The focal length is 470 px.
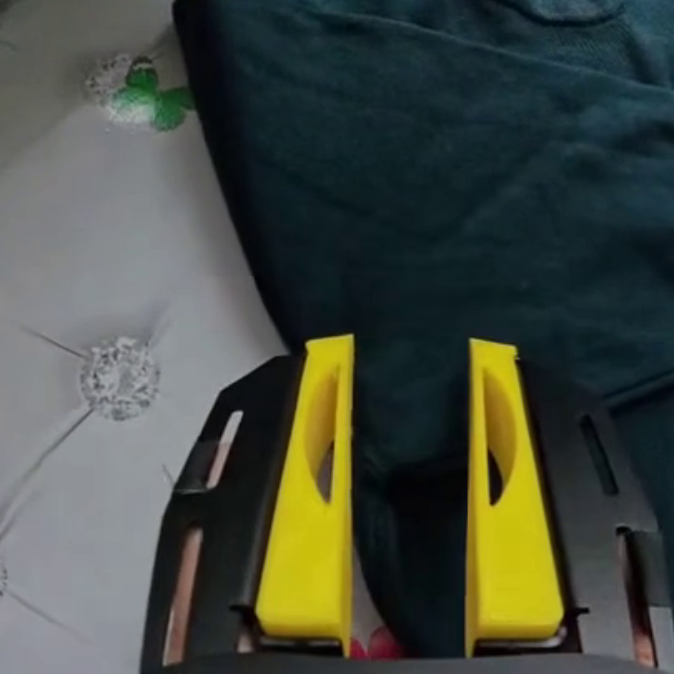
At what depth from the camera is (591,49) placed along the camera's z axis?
22.6 centimetres

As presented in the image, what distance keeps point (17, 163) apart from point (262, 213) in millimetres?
132

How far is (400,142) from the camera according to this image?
193 millimetres

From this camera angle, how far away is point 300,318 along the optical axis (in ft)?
0.597

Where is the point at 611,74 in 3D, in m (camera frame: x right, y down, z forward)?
(0.158, -0.161, 0.223)

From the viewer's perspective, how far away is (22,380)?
18.2cm

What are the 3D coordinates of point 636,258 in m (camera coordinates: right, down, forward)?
(0.144, -0.039, 0.195)

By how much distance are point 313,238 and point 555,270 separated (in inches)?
4.21

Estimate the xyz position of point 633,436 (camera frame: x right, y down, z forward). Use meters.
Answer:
(0.136, 0.047, 0.187)

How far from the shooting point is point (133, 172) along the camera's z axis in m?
0.198

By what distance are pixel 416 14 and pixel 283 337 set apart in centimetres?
18.3

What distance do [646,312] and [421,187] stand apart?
0.405ft

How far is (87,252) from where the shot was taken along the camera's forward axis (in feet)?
0.628

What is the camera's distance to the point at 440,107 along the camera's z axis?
0.199 metres

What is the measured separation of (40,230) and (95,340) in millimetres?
59

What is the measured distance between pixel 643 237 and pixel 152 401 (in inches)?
9.43

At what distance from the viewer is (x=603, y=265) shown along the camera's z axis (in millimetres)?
195

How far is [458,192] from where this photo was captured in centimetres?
19.5
